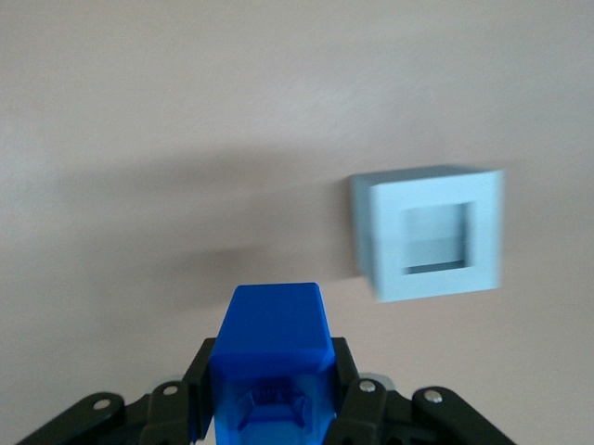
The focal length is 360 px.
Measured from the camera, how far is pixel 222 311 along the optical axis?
0.347 m

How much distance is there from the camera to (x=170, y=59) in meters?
0.297

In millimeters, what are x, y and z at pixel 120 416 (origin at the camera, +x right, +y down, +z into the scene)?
(-52, 55, 101)

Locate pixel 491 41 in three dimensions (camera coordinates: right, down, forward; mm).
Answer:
(166, -159, 308)

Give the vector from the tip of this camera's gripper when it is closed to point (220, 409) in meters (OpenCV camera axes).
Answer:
(-0.018, 0.010, -0.034)

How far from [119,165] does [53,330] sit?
17.6 cm

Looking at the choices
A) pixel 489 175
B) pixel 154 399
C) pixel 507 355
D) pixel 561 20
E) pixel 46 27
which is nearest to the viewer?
pixel 154 399

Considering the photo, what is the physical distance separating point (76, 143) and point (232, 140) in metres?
0.134

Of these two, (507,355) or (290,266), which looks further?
(507,355)

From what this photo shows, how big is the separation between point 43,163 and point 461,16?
38.3 cm

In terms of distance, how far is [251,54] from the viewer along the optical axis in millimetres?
300

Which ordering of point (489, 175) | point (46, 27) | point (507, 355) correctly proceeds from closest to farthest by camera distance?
point (489, 175) → point (46, 27) → point (507, 355)

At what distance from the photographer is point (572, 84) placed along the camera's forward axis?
32.0 centimetres

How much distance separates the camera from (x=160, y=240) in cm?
32.9

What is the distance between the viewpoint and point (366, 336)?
1.185ft

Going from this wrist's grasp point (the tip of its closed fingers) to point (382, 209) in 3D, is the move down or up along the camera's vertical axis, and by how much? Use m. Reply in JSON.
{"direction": "up", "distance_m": 0.063}

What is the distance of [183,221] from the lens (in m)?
0.326

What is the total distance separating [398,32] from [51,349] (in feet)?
1.432

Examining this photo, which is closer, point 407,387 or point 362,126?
point 362,126

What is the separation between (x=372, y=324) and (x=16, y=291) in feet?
1.119

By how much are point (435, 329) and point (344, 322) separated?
95 mm

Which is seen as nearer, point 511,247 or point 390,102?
point 390,102

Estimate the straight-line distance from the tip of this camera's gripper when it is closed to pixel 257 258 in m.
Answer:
0.186

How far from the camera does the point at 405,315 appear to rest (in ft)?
1.177

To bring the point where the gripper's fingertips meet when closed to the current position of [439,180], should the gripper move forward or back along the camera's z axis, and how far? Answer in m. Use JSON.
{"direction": "forward", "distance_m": 0.095}

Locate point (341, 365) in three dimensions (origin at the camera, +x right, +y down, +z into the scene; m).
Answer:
(0.013, 0.048, 0.120)

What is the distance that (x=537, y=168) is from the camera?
33.4 cm
